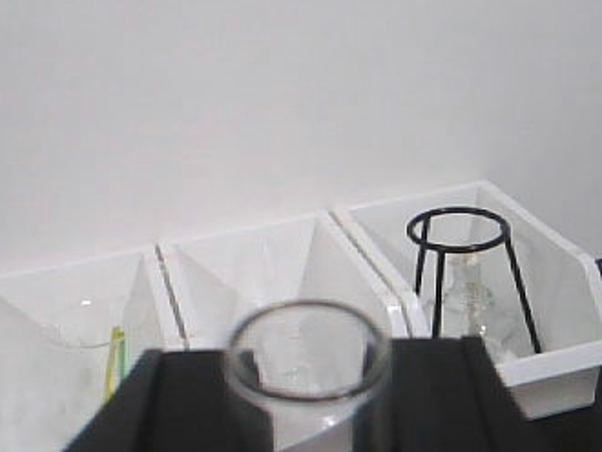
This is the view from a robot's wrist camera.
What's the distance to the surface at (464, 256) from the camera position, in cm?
73.1 centimetres
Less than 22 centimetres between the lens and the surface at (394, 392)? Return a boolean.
true
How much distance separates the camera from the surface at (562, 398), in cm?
70.3 centimetres
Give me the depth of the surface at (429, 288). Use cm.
75.1 centimetres
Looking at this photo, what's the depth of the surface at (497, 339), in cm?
75.8 centimetres
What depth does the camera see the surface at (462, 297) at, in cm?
75.3 centimetres
